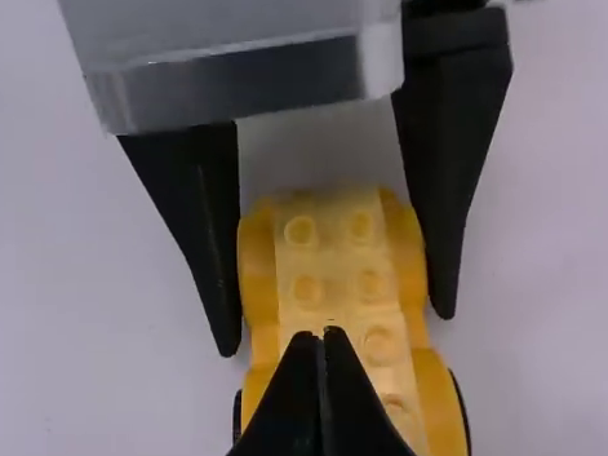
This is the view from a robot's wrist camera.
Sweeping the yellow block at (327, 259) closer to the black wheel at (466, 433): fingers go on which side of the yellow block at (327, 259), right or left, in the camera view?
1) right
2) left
2)
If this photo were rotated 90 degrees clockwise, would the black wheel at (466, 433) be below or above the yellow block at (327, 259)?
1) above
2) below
2)
